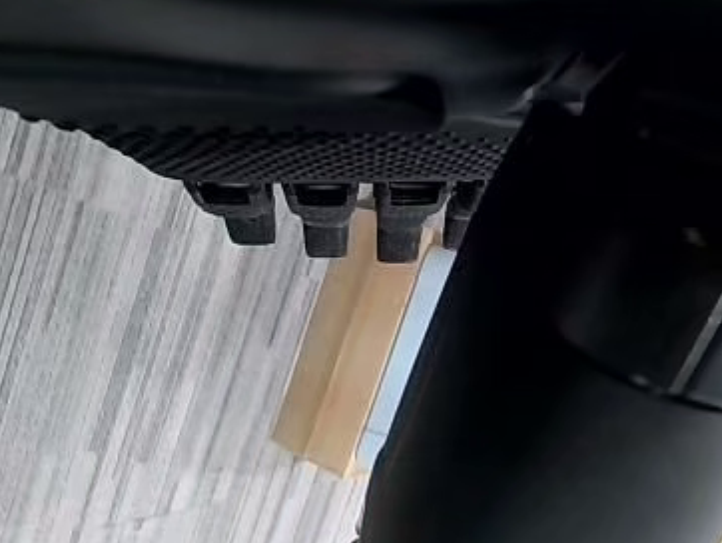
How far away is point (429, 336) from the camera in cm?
6.0

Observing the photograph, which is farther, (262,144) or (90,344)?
(90,344)

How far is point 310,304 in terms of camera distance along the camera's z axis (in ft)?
3.638

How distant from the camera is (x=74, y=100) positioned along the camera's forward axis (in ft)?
0.203

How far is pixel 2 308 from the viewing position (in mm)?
639

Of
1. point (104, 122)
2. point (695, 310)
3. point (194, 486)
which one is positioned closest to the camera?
point (695, 310)

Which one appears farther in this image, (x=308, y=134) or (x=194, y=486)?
(x=194, y=486)

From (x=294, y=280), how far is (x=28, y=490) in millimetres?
496

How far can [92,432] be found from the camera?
0.782m

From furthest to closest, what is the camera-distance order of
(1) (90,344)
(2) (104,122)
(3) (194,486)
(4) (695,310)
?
1. (3) (194,486)
2. (1) (90,344)
3. (2) (104,122)
4. (4) (695,310)

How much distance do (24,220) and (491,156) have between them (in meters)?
0.653

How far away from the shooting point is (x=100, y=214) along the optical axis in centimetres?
70.2

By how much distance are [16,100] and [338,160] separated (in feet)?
0.145

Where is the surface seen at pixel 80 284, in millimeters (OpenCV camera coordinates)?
(-324, 17, 708)

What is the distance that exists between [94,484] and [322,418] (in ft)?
1.328

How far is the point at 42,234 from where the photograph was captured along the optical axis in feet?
2.140

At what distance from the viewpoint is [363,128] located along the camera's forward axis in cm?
6.7

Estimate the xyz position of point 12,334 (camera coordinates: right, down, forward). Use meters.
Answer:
(-0.375, 0.069, 0.657)

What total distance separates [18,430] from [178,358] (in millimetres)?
225

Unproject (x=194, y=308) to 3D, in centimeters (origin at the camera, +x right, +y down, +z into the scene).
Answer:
(-23.7, 5.5, 86.4)

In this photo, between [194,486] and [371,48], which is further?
[194,486]

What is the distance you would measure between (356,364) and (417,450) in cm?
103.2

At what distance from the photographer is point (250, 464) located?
109.0 centimetres
